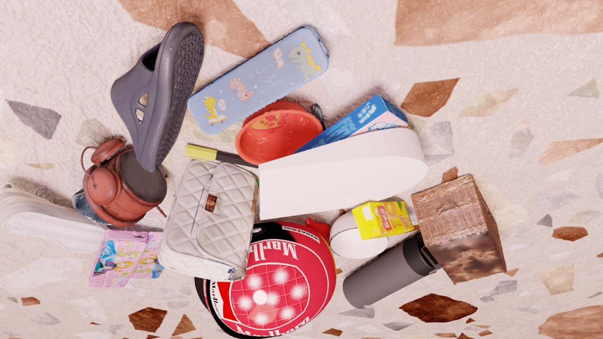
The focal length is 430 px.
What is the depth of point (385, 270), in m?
0.910
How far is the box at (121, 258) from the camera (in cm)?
94.5
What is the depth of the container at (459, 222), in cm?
80.1
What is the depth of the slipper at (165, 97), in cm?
58.0
